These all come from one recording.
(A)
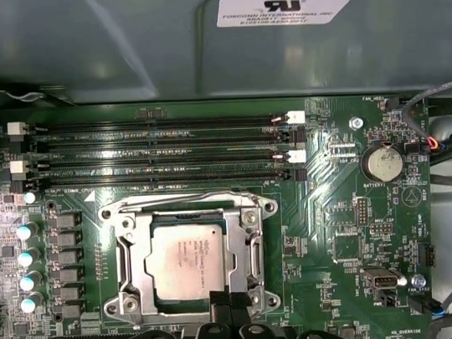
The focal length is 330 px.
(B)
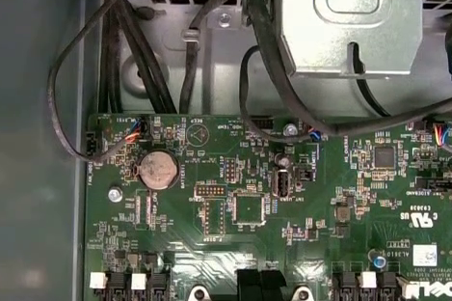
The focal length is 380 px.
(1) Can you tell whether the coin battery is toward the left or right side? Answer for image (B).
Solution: left
